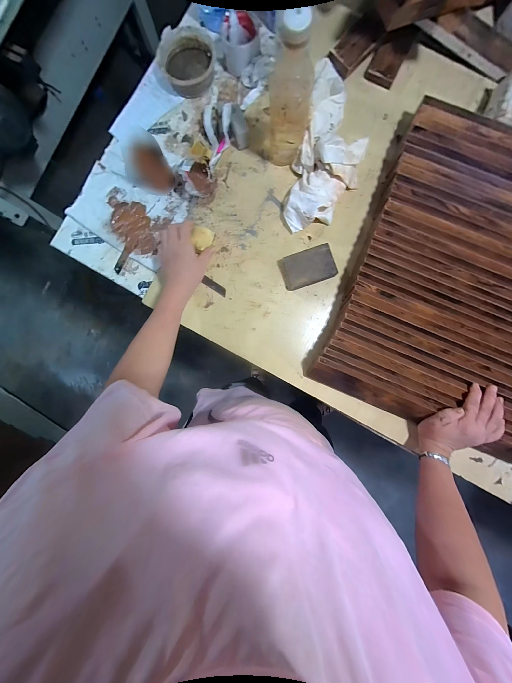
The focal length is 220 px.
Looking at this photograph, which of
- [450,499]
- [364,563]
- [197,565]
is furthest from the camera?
[450,499]

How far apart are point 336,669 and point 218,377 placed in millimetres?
1287

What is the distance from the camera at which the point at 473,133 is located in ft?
1.393

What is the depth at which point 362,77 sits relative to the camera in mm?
499

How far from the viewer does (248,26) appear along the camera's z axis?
47.4cm

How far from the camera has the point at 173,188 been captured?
19.90 inches

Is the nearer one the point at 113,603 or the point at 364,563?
the point at 113,603

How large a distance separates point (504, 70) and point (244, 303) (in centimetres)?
72.5

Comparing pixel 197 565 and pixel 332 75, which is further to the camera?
pixel 332 75

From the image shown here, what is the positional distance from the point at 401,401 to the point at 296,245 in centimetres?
38.9

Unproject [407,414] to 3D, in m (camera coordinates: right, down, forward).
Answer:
(0.319, 0.154, 0.463)

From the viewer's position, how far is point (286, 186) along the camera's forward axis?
19.27 inches

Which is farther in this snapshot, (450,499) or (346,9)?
(346,9)

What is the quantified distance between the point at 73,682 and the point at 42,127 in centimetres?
162.8

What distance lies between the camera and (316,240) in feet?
1.591

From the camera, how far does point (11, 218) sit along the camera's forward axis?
28.61 inches

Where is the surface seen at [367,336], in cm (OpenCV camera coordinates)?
(21.6, -1.0, 42.4)

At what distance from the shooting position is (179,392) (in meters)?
1.367

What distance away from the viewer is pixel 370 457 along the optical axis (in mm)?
1461

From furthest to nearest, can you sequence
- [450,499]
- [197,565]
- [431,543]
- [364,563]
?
[450,499], [431,543], [364,563], [197,565]

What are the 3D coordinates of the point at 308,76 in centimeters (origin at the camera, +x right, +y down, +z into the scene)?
(8.1, -40.7, 33.7)

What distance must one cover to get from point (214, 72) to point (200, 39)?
0.058 metres

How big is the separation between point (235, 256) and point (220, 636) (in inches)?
20.07
